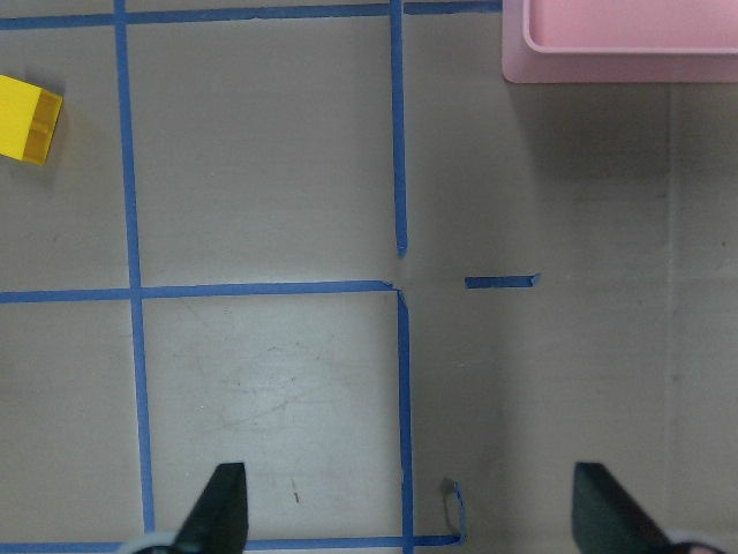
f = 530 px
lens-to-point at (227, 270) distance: 19 in
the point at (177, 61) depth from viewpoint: 18 in
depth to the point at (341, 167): 19 in
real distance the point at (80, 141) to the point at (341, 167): 9 in
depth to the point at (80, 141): 19 in
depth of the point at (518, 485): 19 in
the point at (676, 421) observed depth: 19 in
